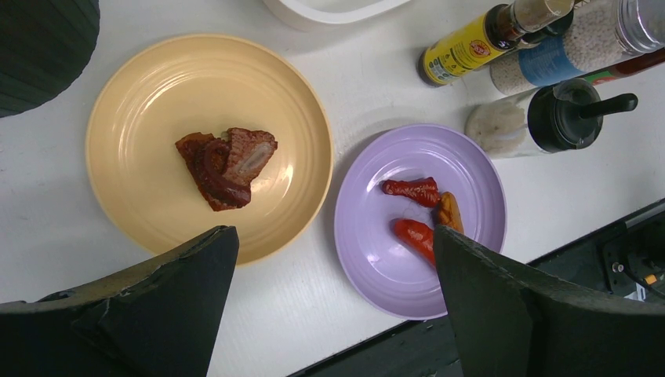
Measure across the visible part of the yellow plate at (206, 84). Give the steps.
Physical span ≈ 19.9 cm
Edge pixels: (88, 132), (331, 161)
Span in the image = √((331 − 88)² + (161 − 132)²) = 245 px
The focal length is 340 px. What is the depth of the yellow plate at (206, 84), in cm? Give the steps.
Distance from the camera = focal length × physical span ÷ span in the image = 340 × 19.9 ÷ 245 = 27.6 cm
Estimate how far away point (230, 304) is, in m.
0.320
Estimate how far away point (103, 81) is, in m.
0.286
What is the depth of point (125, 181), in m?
0.280
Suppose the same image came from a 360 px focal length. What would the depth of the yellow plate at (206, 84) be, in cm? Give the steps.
Distance from the camera = focal length × physical span ÷ span in the image = 360 × 19.9 ÷ 245 = 29.2 cm
